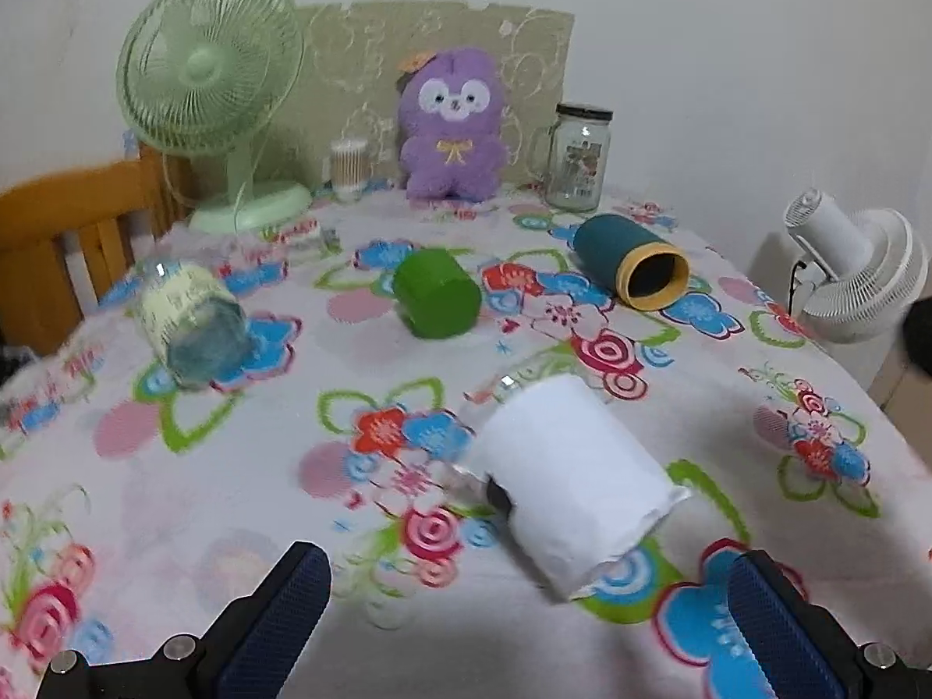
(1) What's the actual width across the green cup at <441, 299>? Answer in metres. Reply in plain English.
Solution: Width-wise, the green cup at <441, 299> comes in at 0.053 metres.
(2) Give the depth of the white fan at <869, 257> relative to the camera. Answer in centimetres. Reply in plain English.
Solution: In this image, the depth of the white fan at <869, 257> is roughly 64.4 centimetres.
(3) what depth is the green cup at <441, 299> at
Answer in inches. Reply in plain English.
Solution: In camera coordinates, the green cup at <441, 299> has a depth of 11.9 inches.
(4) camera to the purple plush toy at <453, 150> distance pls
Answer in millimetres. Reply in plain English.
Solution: The range from the camera to the purple plush toy at <453, 150> is 532 millimetres.
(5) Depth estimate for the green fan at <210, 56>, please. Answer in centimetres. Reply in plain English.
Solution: The range from the camera to the green fan at <210, 56> is 29.6 centimetres.
